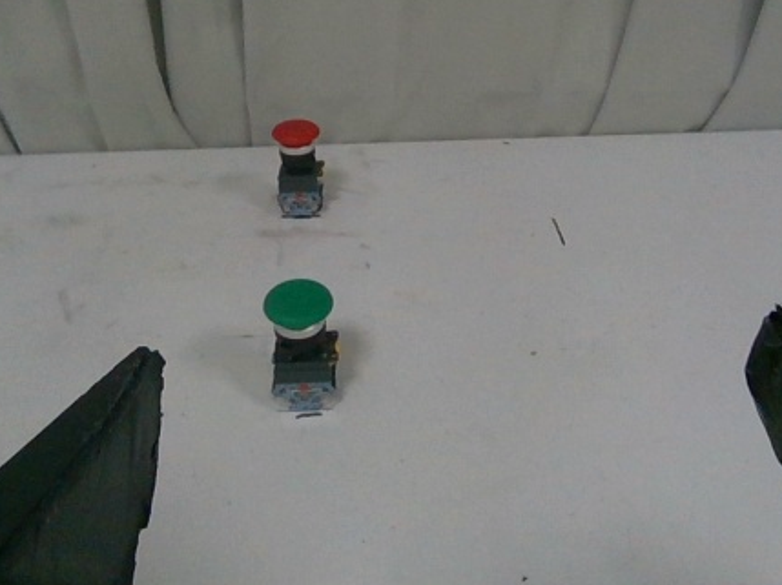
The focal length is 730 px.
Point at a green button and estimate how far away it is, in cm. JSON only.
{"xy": [299, 305], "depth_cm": 40.1}
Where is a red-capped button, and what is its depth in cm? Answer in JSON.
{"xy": [294, 133], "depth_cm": 58.1}
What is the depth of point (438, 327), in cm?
49.4
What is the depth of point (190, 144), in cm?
71.1
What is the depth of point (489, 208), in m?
0.62
